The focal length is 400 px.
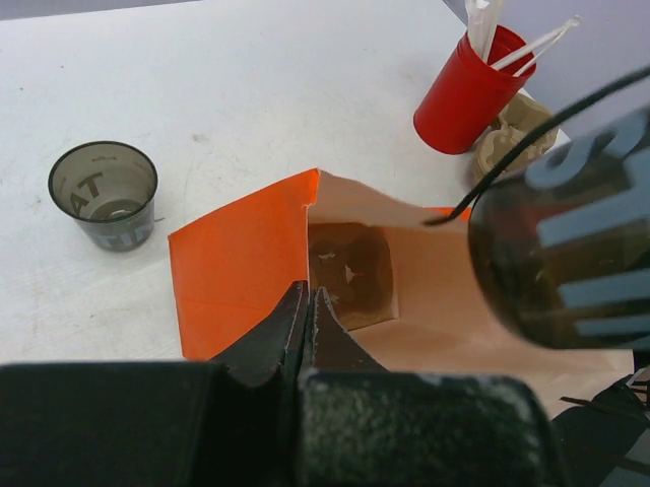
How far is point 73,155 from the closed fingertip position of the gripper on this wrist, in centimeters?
32.3

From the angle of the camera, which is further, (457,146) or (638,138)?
(457,146)

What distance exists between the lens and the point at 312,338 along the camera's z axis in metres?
0.092

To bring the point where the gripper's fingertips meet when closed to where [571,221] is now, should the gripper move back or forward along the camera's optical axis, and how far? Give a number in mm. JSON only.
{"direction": "back", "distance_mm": 37}

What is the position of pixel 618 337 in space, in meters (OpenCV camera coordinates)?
(0.086, 0.026, 0.114)

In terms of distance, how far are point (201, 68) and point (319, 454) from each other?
24.71 inches

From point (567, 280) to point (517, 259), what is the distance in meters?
0.015

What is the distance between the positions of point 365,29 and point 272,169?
373 millimetres

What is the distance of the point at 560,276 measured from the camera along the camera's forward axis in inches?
4.55

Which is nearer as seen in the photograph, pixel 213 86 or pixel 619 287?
pixel 619 287

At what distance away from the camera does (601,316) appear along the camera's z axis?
0.368 feet

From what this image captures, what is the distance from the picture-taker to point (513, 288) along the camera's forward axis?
12.7 centimetres

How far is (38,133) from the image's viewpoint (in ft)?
1.497

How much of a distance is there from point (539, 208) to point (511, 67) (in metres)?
0.528

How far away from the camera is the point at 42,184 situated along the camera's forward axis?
43.1cm

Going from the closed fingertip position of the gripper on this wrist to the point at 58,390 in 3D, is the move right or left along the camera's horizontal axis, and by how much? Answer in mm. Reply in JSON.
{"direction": "left", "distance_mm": 17}

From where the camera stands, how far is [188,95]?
53.9 centimetres

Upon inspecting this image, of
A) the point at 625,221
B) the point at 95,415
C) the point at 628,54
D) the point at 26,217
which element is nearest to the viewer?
the point at 95,415

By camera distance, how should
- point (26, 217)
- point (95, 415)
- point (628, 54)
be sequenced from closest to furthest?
point (95, 415) → point (26, 217) → point (628, 54)

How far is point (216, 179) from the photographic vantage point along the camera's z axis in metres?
0.493

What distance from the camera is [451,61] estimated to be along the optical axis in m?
0.538

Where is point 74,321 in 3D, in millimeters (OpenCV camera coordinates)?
(-239, 70, 381)

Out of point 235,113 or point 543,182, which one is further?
point 235,113

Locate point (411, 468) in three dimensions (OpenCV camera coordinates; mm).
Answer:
(6, 16, 29)

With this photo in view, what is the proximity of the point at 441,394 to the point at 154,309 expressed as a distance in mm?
418

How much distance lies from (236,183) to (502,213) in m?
0.410

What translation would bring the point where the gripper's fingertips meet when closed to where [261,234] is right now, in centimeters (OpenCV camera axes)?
(-2.1, -2.3, 2.1)
